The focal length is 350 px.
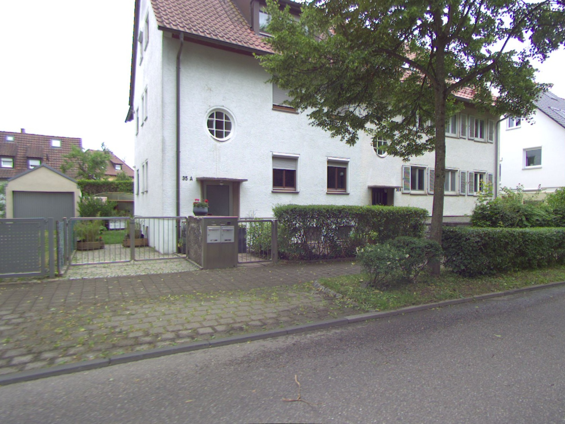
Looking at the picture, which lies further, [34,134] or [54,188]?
[34,134]

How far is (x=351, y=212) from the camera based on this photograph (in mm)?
10421

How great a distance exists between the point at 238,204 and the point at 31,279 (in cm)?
638

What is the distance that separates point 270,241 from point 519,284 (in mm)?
5785

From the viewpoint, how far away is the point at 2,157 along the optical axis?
31.6m

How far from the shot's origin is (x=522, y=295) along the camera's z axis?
6.64 m

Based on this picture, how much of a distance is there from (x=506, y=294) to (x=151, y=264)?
7852 mm

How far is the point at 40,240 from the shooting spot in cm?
697

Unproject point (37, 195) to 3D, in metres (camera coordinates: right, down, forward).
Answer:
(-13.90, -0.89, 19.96)

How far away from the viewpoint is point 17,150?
109ft

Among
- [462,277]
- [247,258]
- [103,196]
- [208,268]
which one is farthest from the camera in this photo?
[103,196]

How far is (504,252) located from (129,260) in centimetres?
935

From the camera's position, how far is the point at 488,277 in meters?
7.60

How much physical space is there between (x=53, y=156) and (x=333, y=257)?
3466cm

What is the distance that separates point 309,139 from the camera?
43.7 feet

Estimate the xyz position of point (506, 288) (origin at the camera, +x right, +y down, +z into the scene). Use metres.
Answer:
(4.56, 1.49, 6.99)

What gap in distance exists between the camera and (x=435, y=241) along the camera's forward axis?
21.5 feet

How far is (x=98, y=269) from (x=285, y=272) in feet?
13.8

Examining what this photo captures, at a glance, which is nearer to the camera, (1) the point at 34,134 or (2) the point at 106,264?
(2) the point at 106,264

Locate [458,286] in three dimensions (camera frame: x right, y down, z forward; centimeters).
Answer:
(345, 139, 674)

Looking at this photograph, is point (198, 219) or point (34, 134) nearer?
point (198, 219)

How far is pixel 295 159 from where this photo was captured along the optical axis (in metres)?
13.1

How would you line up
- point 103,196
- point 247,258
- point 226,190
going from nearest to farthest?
point 247,258
point 226,190
point 103,196
